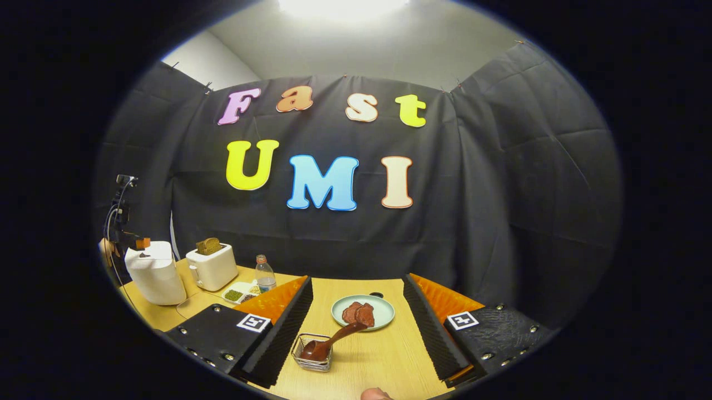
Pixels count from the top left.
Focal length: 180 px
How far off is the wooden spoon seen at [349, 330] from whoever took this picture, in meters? Around 0.232 meters.
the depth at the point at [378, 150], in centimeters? Approximately 93.0 centimeters.
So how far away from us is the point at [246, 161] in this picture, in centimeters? I'd estimate 84.5 centimeters.
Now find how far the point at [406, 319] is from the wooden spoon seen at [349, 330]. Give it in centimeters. Around 30.4 centimeters.
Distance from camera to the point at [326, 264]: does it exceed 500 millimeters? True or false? True
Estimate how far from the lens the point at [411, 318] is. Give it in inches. The point at [411, 318] sits about 16.9 inches away.
